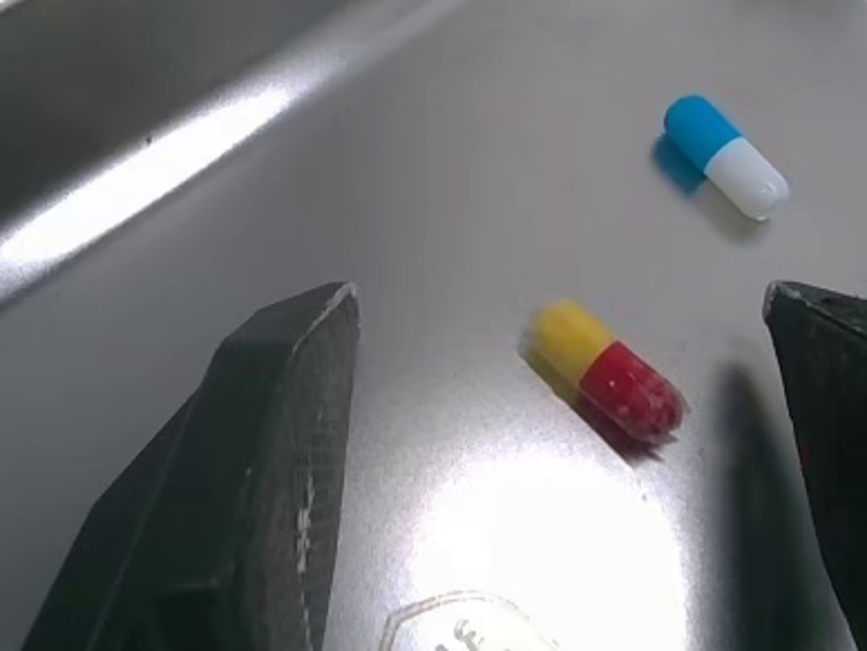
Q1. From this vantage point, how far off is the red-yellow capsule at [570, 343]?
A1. Depth: 10.0 cm.

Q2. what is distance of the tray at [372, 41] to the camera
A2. Roughly 13.7 cm.

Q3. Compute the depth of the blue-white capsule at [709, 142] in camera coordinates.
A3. Depth: 11.7 cm.

